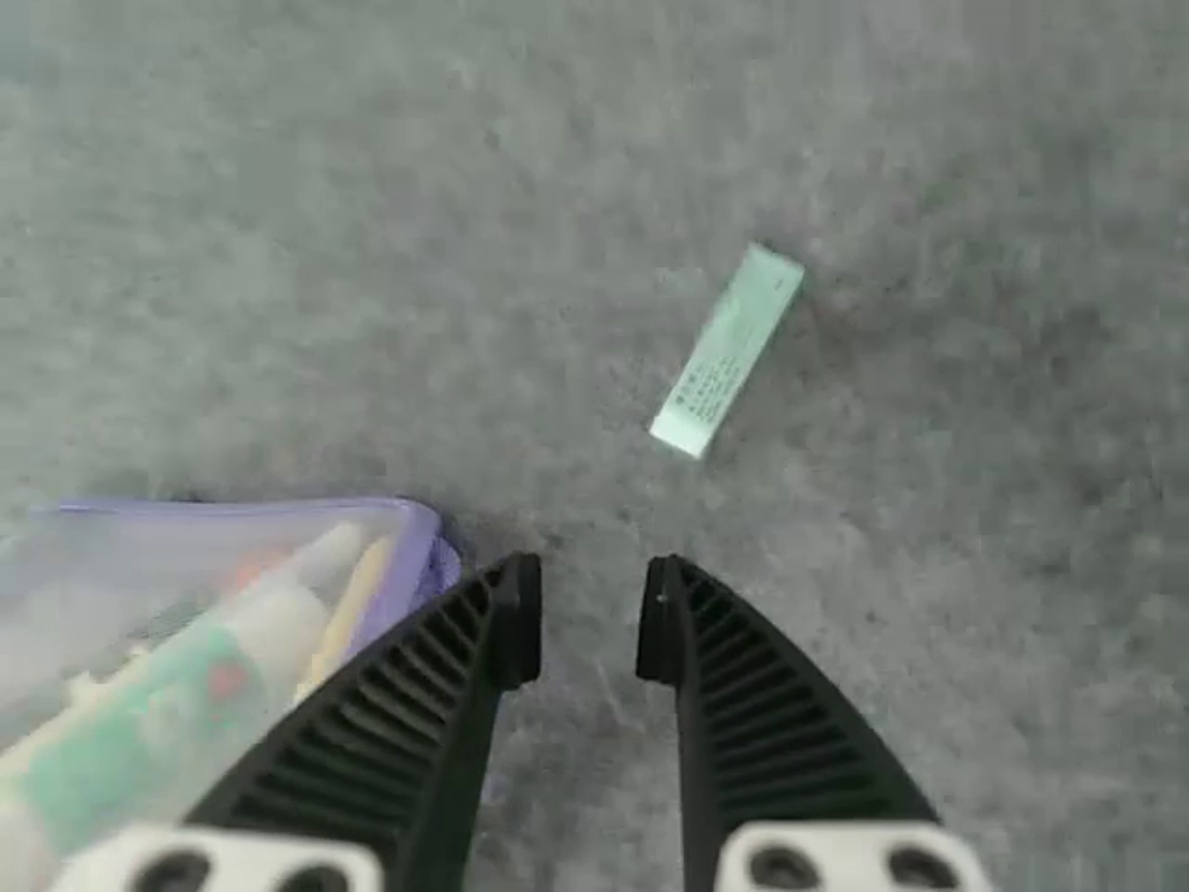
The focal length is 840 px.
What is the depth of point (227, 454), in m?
0.278
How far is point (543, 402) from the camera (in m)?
0.262
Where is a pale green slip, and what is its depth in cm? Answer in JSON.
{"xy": [725, 348], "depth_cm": 25.5}
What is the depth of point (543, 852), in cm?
23.4
